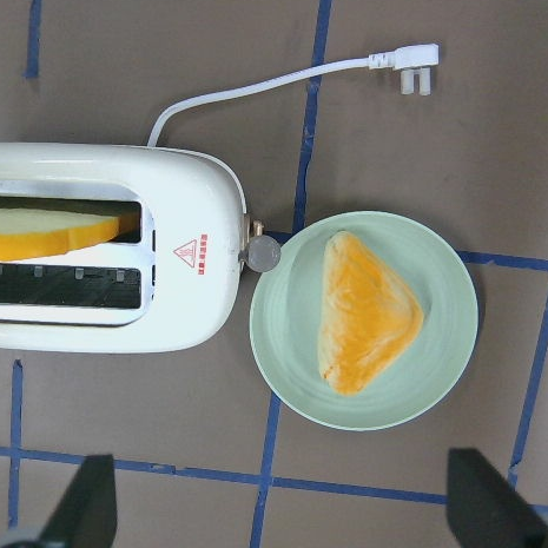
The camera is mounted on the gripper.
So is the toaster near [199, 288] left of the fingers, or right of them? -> left
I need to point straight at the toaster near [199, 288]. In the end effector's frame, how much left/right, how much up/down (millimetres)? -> left by 36 mm, up by 28 mm
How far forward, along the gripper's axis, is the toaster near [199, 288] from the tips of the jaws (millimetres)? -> 181 mm
